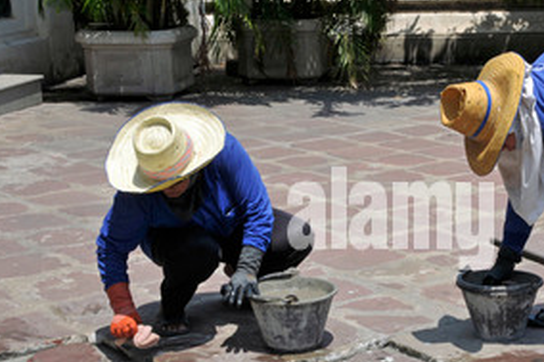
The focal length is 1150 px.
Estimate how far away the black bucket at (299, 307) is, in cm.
425.4
